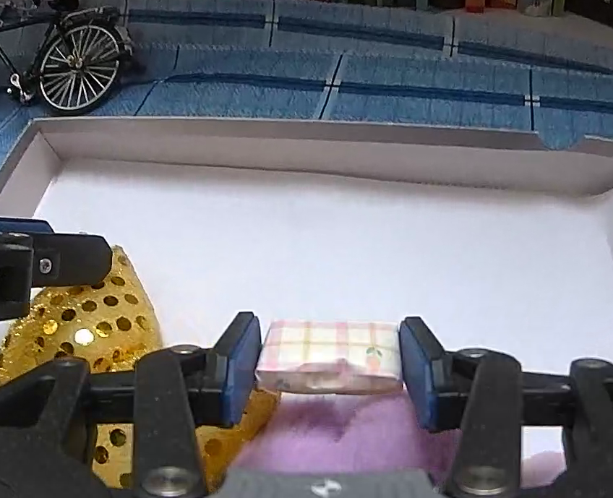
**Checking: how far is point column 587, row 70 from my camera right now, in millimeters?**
Depth: 264 millimeters.

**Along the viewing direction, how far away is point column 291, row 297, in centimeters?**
Approximately 22 centimeters.

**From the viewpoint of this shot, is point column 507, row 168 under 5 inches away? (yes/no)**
no

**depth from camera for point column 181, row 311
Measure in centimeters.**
Approximately 22 centimeters.

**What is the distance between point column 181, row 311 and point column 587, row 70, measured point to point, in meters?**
Roughly 0.25 meters.

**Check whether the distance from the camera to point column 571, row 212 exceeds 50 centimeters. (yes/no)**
no

